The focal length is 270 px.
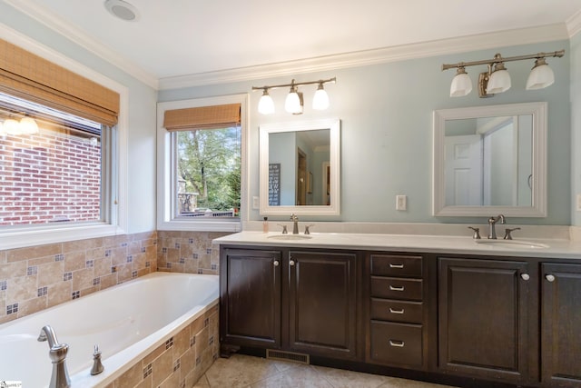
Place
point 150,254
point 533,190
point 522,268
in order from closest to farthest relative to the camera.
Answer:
point 522,268 → point 533,190 → point 150,254

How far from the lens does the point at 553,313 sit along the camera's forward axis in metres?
1.46

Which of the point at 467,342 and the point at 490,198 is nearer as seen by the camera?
the point at 467,342

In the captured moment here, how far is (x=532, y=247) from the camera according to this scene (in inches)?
66.4

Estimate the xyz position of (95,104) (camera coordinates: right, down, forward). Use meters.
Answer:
(-1.51, -0.69, 2.06)

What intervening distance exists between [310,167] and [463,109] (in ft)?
4.11

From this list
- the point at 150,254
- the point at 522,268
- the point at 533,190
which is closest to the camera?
the point at 522,268

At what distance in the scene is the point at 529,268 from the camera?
149 cm

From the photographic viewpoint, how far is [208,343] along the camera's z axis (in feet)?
6.04

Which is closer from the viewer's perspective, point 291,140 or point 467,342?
point 467,342

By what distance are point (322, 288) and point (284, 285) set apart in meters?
0.26

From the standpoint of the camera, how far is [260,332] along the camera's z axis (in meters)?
1.88

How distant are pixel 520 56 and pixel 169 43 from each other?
8.34 ft

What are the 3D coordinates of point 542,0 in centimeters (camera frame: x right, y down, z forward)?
(154, -118, 163)

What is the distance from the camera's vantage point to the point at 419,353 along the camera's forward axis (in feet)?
5.35

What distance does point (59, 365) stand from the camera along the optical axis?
3.26 feet

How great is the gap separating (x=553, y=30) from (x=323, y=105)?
1.66 metres

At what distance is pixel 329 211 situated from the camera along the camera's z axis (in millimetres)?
2285

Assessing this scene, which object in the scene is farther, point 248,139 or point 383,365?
point 248,139

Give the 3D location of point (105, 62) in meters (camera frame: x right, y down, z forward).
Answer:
(-1.50, -1.07, 2.15)

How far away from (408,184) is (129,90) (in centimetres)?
255

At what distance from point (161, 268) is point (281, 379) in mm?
1631

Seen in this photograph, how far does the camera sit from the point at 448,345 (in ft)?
5.24
